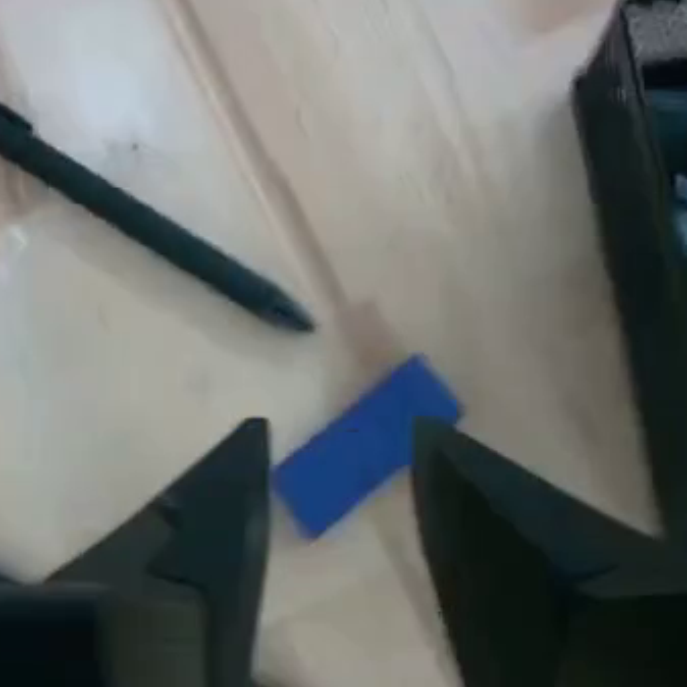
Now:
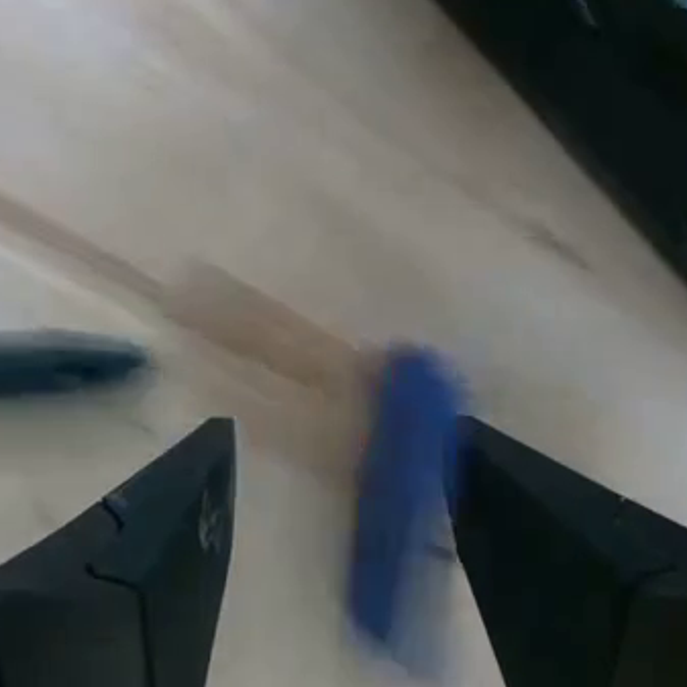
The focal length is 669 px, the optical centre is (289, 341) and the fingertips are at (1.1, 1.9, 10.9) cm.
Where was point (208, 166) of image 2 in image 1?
[412, 255]
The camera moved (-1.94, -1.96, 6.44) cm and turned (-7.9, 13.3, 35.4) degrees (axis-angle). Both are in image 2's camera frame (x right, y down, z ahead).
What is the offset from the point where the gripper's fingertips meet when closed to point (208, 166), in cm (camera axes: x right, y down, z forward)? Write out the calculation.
Match in image 1: (412, 255)
Lens distortion: small
Without the rotation = (412, 255) rotated by (7.9, -13.3, -35.4) degrees = (164, 155)
Disparity in x = 164 - 208 = -44 px
Pixels from centre = 164 - 289 = -125 px
Depth = (focal length * move right - pixels from centre * move ahead) / disparity = (669 * (-1.94) - (-125) * 6.44) / (-44) = (-1297.86 - (-805)) / (-44) = -492.86 / (-44) = 11.2 cm
Right of the camera = (x - centre x) * depth / focal length = (208 - 289) * 11.2 / 669 = -1.4 cm
Down from the camera = (y - centre y) * depth / focal length = (166 - 341) * 11.2 / 669 = -2.9 cm
From the fingertips = (right, down, depth) - fingertips = (-1.4, -2.9, 11.2) - (1.1, 1.9, 10.9) = (-2.5, -4.8, 0.3) cm
Would closing now pinch that exact spot? no
